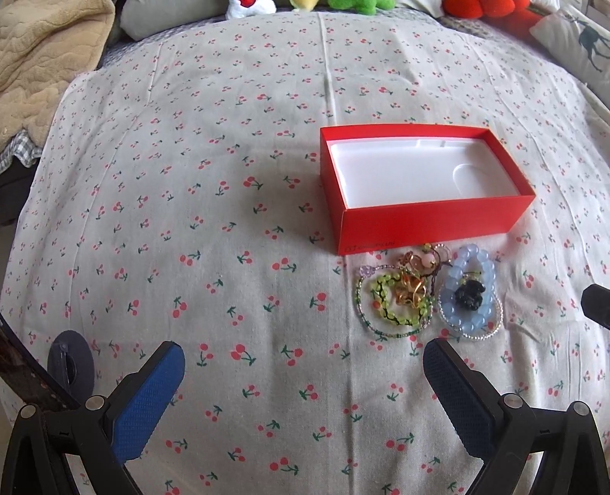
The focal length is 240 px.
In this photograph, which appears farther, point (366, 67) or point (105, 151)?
point (366, 67)

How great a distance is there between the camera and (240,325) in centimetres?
20.1

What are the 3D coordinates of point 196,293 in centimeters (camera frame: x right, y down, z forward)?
(-8.7, 3.0, 21.3)

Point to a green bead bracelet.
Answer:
(381,289)

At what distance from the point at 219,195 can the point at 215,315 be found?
0.114 m

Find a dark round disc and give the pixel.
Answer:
[72,365]

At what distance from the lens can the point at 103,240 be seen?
24.4cm

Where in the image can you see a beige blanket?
[41,61]

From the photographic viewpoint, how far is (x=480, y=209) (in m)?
0.188

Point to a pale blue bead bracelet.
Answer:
(482, 262)

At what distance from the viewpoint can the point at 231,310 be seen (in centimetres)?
20.6

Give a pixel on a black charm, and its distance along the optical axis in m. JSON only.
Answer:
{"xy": [471, 295], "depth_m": 0.195}

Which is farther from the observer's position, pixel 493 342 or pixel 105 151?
pixel 105 151

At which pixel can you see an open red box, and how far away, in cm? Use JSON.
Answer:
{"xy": [426, 225], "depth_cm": 20.0}

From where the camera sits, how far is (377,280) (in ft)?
0.699

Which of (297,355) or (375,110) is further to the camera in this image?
(375,110)

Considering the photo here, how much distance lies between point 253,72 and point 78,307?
15.54 inches

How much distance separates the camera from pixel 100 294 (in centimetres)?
21.8

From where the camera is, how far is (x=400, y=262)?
8.75 inches

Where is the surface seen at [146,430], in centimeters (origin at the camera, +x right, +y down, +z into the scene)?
(-5.2, 5.7, 6.8)

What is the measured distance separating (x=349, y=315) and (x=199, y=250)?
13.5 centimetres

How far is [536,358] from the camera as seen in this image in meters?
0.160

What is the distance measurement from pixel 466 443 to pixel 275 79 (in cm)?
42.6
